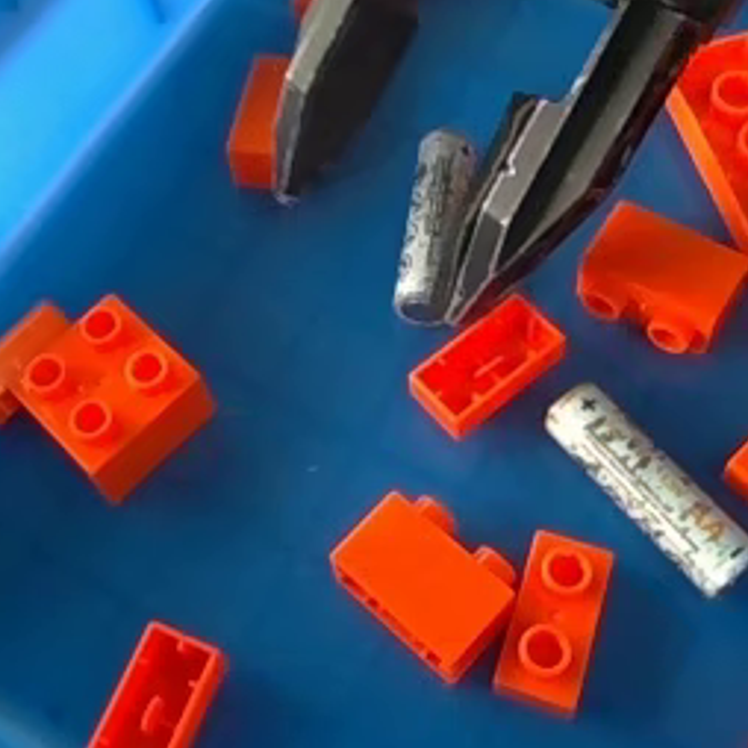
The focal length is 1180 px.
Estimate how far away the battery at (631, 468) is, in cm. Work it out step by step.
Real span ~ 4.5 cm
Edge pixels: (561, 398), (738, 575)
Apparent span = sqrt((738 - 561)**2 + (575 - 398)**2) = 250 px
Depth = focal length * real span / apparent span = 1180 * 4.5 / 250 = 21.2 cm
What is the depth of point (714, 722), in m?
0.205
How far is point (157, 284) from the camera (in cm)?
27.4
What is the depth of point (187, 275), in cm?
27.4
